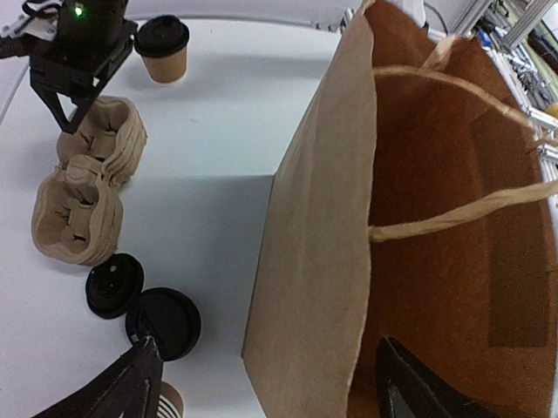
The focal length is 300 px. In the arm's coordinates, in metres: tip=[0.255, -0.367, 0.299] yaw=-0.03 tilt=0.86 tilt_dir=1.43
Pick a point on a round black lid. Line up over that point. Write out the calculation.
Round black lid: pixel (115, 282)
Spot straight below the gripper: (244, 334)
Error right in the image ≈ -0.158 m
Error up in the image ≈ 0.049 m
Image right, in the arm's axes = (cos(yaw), sin(yaw)) = (cos(-0.03), sin(-0.03)) = (1.000, -0.030)
Image up, in the arm's axes = (-sin(yaw), cos(yaw)) = (0.030, 1.000)
Move = error right · image right + error up · image up = -0.158 · (1.000, -0.030) + 0.049 · (0.030, 1.000) = (-0.157, 0.054) m
New position = tip + move = (0.255, -0.367) + (-0.157, 0.054) = (0.098, -0.313) m
Length of the move = √((-0.157)² + 0.054²) = 0.166 m
Lined up before moving (within 0.02 m)? 0.166 ≥ 0.02, so no
